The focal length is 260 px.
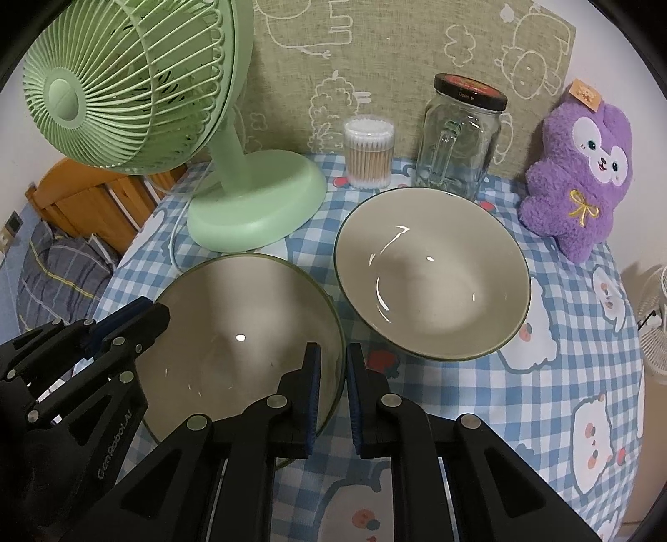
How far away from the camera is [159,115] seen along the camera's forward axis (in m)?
0.092

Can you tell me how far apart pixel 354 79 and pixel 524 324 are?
1.026 ft

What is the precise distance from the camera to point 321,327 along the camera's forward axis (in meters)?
0.137

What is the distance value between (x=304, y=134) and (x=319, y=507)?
39.7 cm

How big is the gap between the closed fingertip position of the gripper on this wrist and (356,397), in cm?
4.5

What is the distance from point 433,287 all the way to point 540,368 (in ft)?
0.422

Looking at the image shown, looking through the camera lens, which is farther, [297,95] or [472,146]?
[297,95]

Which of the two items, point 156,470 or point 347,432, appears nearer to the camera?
point 156,470

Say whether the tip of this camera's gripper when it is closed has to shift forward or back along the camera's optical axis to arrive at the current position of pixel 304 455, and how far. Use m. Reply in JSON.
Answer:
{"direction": "back", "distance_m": 0.064}

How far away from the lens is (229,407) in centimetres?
15.1

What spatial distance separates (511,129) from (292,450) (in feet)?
1.238

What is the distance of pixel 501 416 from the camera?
14.5cm

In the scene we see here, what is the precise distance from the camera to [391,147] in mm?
236

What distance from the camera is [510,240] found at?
14.5 centimetres

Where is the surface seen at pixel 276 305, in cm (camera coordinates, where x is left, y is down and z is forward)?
(3.5, 1.2, 15.9)

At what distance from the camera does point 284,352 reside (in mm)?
162

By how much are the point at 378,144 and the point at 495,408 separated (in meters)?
0.259

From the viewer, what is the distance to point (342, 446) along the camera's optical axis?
0.149 m

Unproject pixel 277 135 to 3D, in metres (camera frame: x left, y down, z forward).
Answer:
(0.074, -0.210, 0.308)

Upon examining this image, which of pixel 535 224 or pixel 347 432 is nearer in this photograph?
pixel 347 432

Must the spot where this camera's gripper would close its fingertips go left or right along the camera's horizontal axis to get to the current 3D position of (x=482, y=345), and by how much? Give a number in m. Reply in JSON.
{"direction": "right", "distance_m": 0.080}

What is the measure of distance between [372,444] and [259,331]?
120 mm

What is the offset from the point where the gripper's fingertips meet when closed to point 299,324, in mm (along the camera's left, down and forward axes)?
(21, -14, 24)

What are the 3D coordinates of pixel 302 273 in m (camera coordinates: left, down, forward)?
(0.016, -0.007, 0.139)

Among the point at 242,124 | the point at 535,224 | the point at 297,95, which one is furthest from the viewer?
the point at 242,124

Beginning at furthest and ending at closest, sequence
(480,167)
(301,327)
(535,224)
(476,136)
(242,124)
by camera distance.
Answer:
(242,124) > (535,224) > (480,167) > (476,136) > (301,327)

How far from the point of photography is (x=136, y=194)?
398 millimetres
